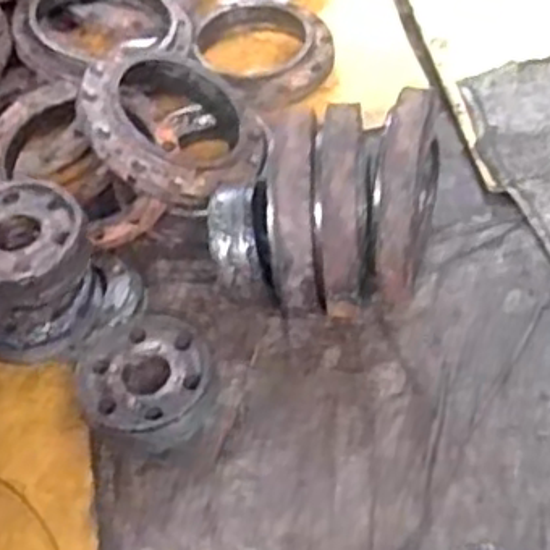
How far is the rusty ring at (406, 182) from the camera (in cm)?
89.9
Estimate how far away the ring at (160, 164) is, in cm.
99.2
